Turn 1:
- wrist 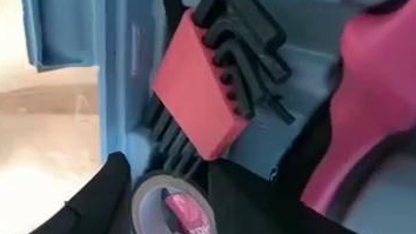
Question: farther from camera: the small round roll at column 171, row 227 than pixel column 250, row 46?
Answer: Yes.

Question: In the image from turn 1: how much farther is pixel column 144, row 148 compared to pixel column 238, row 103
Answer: About 0.028 metres.

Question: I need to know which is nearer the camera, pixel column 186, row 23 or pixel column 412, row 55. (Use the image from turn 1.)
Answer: Pixel column 412, row 55.

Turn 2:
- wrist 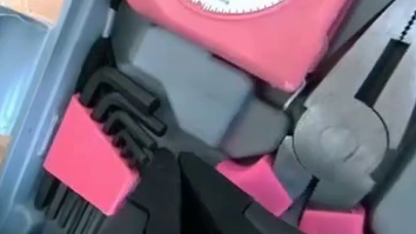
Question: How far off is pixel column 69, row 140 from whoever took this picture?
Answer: About 0.130 metres.

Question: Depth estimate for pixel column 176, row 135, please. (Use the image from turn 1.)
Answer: About 0.121 metres.

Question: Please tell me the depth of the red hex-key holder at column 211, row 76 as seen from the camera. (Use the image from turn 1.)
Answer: About 0.101 metres.

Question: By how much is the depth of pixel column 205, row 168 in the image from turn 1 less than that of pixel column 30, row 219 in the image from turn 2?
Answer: 0.020 metres.

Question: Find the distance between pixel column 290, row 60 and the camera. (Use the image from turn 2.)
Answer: About 0.101 metres.

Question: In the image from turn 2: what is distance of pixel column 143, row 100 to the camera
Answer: About 0.120 metres.

